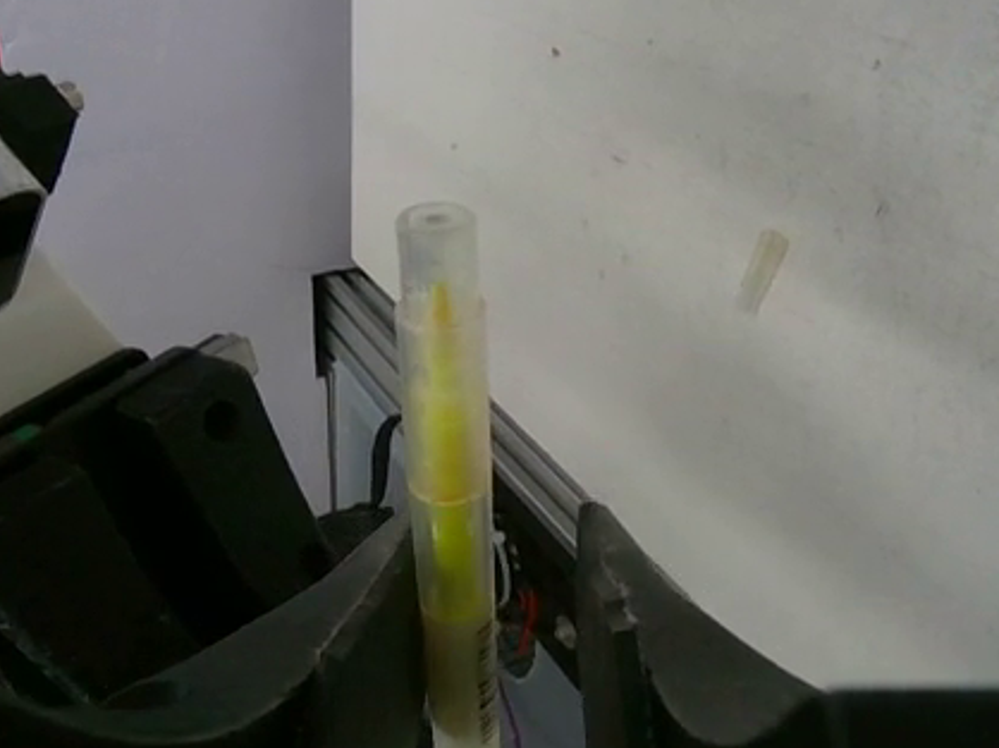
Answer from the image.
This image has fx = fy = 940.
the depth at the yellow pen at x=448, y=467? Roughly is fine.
11 centimetres
